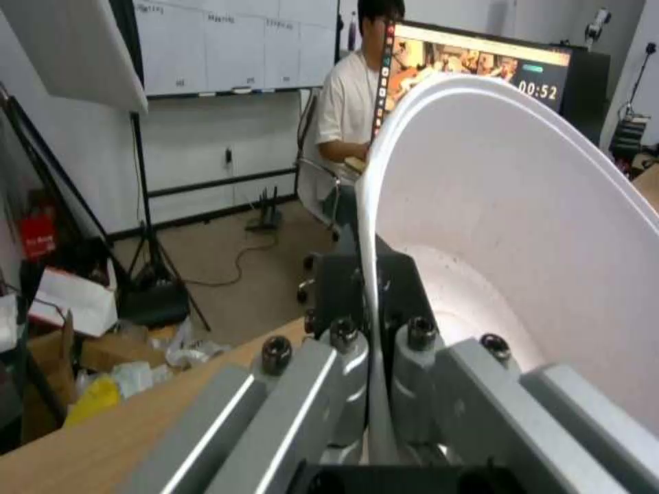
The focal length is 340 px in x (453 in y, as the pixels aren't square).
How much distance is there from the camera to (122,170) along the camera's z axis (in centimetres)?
237.6

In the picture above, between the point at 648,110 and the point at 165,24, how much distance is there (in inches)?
221.66

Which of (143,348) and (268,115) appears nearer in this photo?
(143,348)

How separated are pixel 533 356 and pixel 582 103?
185.9 centimetres

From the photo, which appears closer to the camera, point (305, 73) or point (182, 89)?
point (182, 89)

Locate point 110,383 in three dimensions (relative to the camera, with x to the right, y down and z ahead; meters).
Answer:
(-0.778, 0.367, 1.176)

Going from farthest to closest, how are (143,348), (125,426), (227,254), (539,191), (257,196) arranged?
1. (257,196)
2. (227,254)
3. (143,348)
4. (125,426)
5. (539,191)

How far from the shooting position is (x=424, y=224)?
0.217 metres

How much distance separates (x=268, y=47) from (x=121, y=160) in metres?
1.231

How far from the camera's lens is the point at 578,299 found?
0.707 ft

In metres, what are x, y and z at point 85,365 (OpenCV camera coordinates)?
(-1.082, 0.398, 1.463)

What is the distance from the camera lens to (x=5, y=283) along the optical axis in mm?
1347

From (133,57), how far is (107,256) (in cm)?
106.0

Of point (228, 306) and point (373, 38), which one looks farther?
point (228, 306)

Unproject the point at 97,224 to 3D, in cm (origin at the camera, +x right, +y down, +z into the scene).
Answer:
(-159.9, -11.5, 227.9)

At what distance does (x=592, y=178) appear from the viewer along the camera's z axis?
0.202 metres

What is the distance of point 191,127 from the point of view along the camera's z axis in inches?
99.76

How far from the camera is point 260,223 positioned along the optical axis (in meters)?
2.889

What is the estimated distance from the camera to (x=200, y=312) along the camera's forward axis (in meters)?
2.040

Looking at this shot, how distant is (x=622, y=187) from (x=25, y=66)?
2.689m

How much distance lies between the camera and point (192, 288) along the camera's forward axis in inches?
86.66

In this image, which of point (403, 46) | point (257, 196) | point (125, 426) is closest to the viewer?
point (125, 426)

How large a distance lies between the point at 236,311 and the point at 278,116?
1.437m
